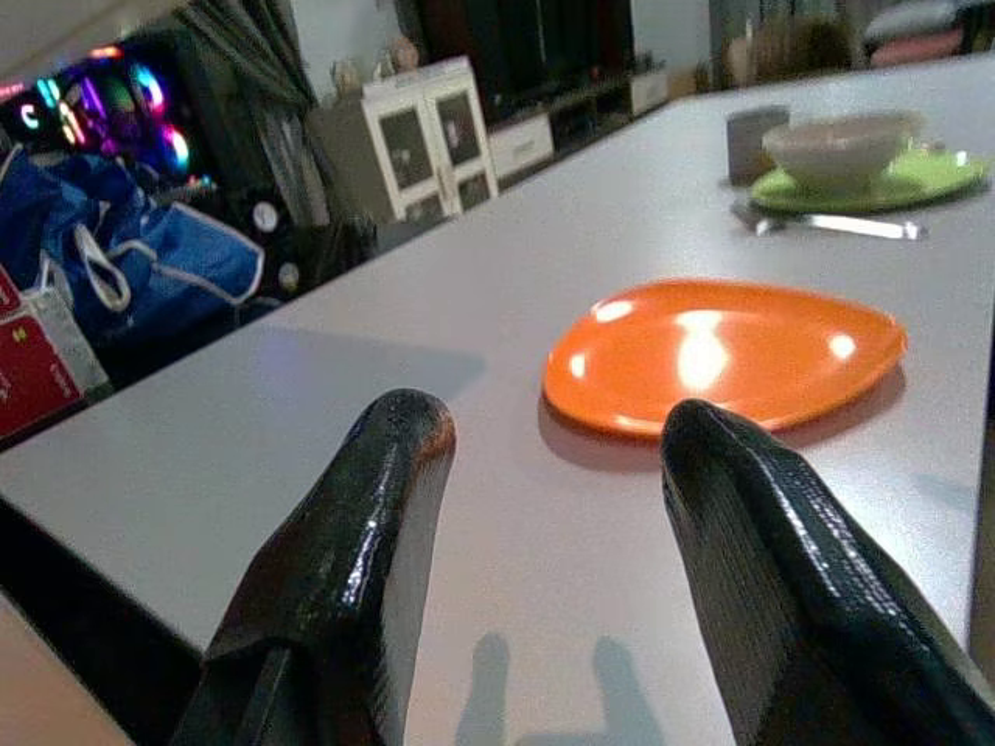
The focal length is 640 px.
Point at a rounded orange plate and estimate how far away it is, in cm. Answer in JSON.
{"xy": [779, 356], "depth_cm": 40.9}
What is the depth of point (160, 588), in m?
0.36
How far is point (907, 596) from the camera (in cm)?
6.1
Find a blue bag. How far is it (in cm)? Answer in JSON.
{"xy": [146, 271], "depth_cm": 76.1}
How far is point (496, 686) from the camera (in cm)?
24.6
